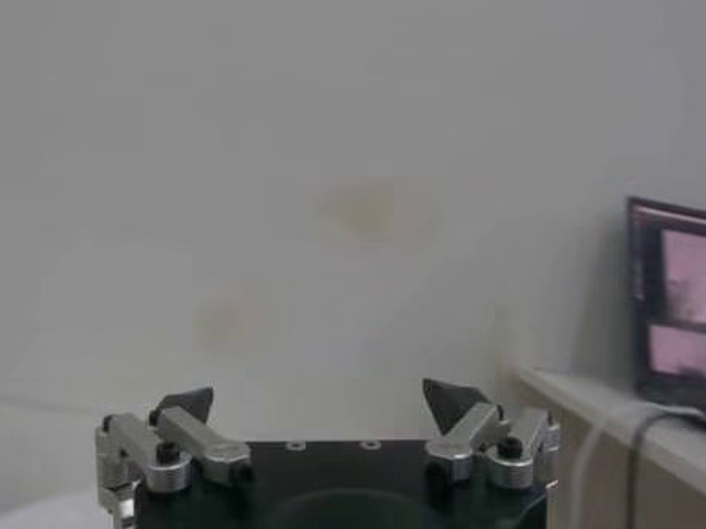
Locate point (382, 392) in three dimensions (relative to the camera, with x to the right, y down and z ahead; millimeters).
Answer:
(38, 178, 727)

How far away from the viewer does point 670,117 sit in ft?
2.61

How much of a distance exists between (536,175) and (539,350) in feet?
0.81

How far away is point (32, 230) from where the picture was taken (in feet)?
2.00

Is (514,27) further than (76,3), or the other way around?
(514,27)

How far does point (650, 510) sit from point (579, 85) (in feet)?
1.79

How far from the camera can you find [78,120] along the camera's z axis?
60.9 cm

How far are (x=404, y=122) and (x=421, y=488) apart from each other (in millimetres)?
618

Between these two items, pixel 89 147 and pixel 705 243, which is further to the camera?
pixel 705 243

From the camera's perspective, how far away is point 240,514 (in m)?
0.13

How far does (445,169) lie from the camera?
727 mm

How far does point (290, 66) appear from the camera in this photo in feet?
2.19

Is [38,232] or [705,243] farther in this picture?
[705,243]

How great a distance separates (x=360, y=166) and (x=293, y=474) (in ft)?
1.92

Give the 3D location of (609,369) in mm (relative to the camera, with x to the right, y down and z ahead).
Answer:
(372, 154, 803)

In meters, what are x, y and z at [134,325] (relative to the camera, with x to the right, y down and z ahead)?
(-0.281, 0.078, 0.646)

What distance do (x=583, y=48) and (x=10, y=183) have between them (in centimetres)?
78.0

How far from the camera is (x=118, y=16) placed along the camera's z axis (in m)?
0.61

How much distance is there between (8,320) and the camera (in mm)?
610

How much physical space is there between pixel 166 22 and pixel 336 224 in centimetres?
33.0

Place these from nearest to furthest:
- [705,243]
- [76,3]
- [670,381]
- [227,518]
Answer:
[227,518] < [76,3] < [670,381] < [705,243]

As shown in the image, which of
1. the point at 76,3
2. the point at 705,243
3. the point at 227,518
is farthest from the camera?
the point at 705,243

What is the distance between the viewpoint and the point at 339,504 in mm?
132
